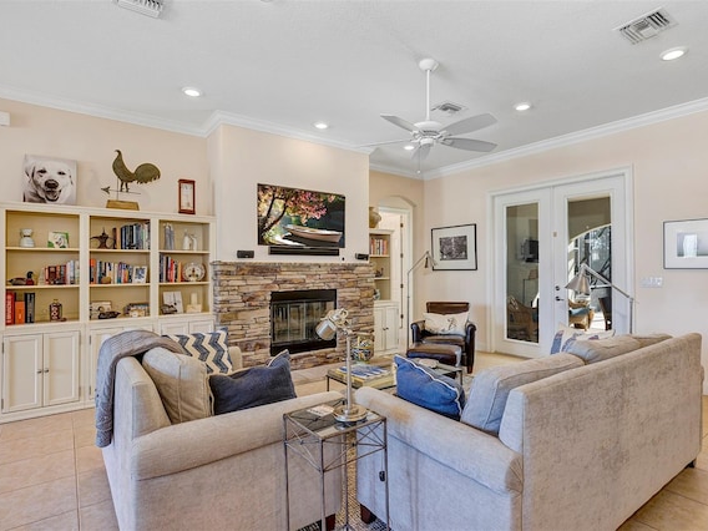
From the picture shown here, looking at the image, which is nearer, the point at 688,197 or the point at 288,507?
the point at 288,507

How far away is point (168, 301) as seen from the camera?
4659 mm

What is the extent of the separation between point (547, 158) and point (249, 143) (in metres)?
3.87

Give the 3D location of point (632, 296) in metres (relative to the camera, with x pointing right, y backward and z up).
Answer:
(3.21, -4.46, -0.35)

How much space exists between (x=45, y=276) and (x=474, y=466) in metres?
4.31

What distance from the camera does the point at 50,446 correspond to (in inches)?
122

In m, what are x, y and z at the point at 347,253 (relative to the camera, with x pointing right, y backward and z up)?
(-0.08, -5.47, 0.16)

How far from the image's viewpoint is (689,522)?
2.02 metres

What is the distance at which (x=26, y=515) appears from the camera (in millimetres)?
2254

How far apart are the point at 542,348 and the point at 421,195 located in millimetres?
3253

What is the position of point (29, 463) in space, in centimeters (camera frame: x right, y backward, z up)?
(-223, -285, -136)

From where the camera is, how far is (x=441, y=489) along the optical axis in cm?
166

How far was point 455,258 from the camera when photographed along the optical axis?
653cm

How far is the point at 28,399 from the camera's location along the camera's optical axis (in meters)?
3.67

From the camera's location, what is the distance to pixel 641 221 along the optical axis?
4390 millimetres

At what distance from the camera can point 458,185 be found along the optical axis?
6516mm

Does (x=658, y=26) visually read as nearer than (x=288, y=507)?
No

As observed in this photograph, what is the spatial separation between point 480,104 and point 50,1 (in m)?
3.58

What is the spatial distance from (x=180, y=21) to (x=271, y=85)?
1.05m

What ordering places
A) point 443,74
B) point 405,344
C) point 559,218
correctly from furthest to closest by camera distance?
1. point 405,344
2. point 559,218
3. point 443,74

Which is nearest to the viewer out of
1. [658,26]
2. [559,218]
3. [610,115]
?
[658,26]

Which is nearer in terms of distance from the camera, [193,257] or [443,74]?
[443,74]

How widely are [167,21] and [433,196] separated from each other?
4.93 m
